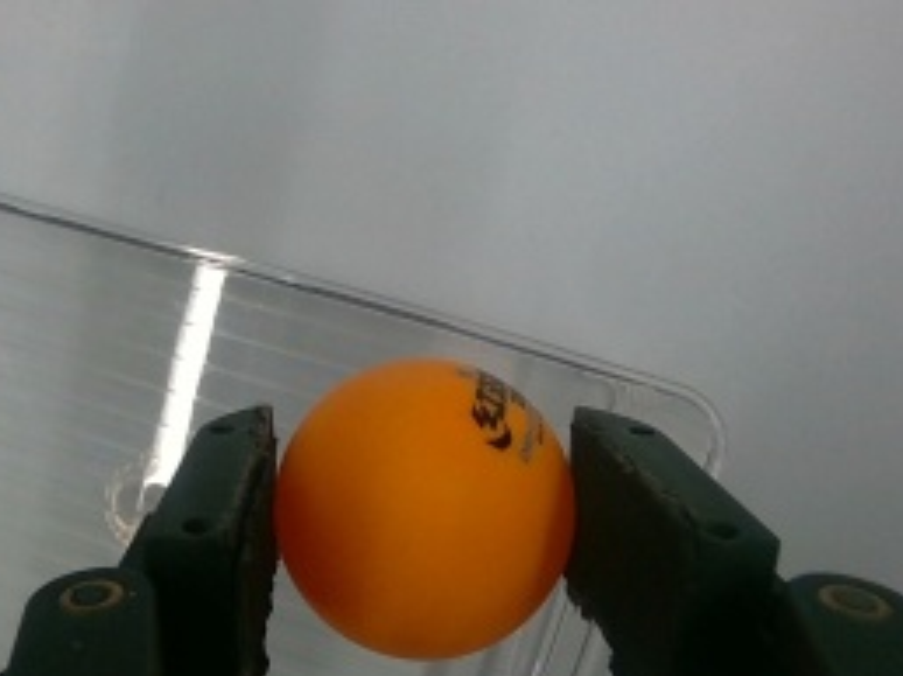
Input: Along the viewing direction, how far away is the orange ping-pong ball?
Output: 3.1 inches.
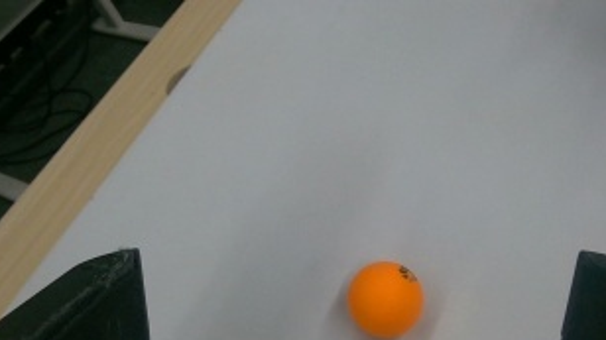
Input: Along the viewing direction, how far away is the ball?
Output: 8.5 inches.
